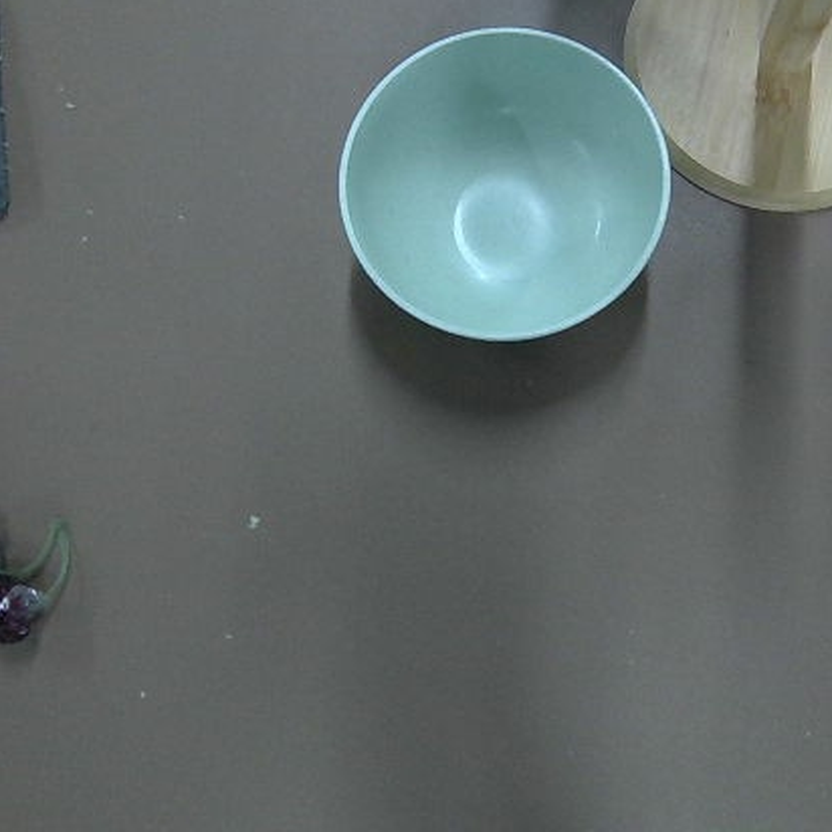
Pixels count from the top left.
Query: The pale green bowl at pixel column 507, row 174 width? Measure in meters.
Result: ~0.133 m
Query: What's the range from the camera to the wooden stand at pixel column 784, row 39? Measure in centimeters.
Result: ~40.7 cm
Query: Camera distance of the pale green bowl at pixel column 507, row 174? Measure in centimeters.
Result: ~42.7 cm
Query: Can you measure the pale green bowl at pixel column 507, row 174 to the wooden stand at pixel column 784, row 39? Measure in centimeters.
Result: ~13.5 cm
